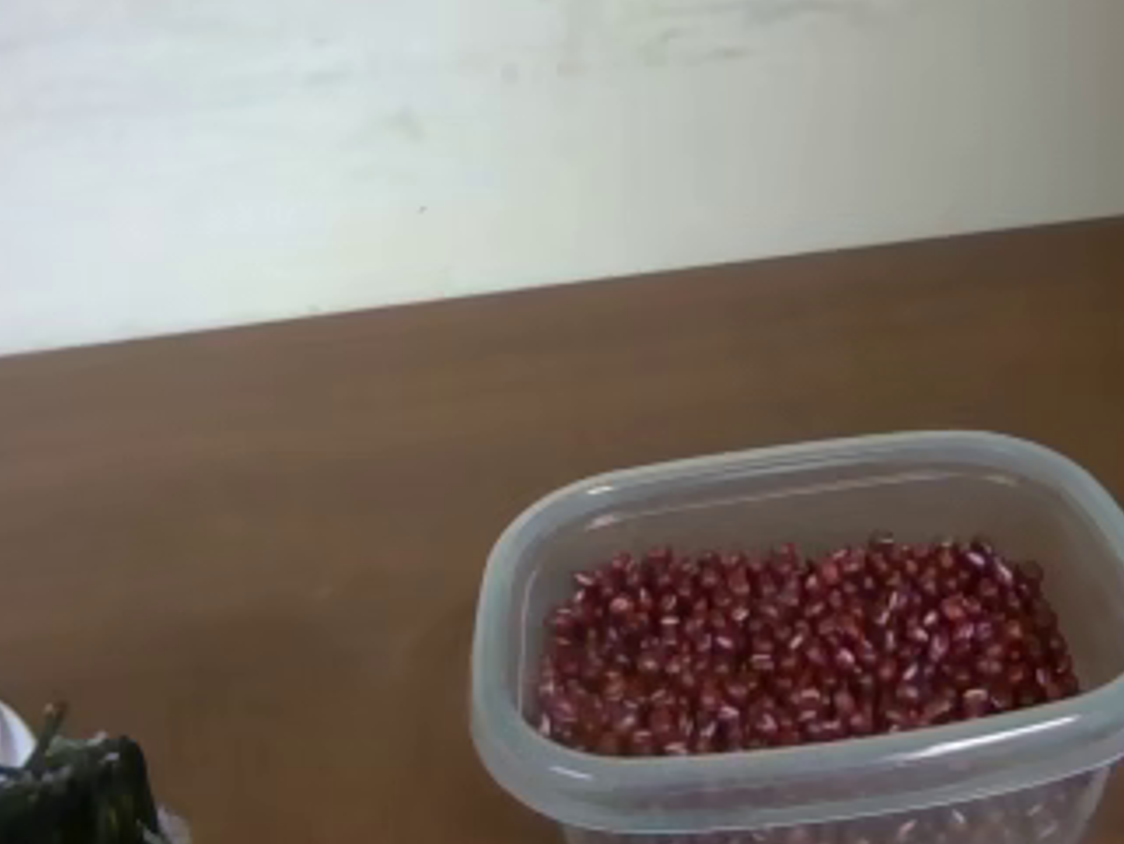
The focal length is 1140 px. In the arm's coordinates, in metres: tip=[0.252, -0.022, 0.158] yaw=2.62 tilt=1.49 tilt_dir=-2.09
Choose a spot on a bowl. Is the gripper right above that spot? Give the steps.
Bowl: pixel (961, 796)
Spot straight below the gripper: below the picture
Gap right in the picture: about 0.038 m
Gap up in the picture: about 0.094 m
Picture right, in the arm's axes = (cos(yaw), sin(yaw)) = (cos(2.62), sin(2.62)) = (-0.867, 0.498)
Picture up, in the arm's axes = (-sin(yaw), cos(yaw)) = (-0.498, -0.867)
Move = gap right * picture right + gap up * picture up = 0.038 * (-0.867, 0.498) + 0.094 * (-0.498, -0.867) = (-0.080, -0.063) m
Target = tip + move = (0.252, -0.022) + (-0.080, -0.063) = (0.172, -0.085) m
Distance to move = sqrt((-0.080)^2 + (-0.063)^2) = 0.102 m
Lined up (within 0.02 m)? 0.102 >= 0.02, so no
